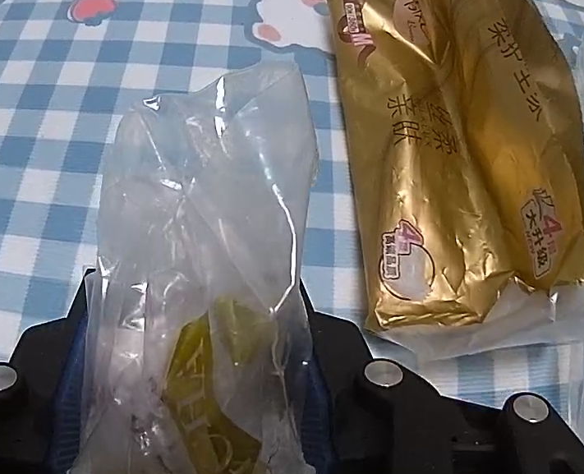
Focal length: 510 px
- point (x=42, y=209) depth (from camera) (inches): 7
- front-most of point (x=211, y=285), point (x=441, y=214): point (x=211, y=285)
- estimated depth of point (x=313, y=443) (inches): 3
- nearer item, point (x=394, y=395) vs point (x=420, y=94): point (x=394, y=395)
- point (x=357, y=57) range from camera (inches): 8
- distance between point (x=357, y=57) and point (x=42, y=209) (inches): 6
- Euclidean point (x=211, y=285)–point (x=420, y=94) (inches): 6
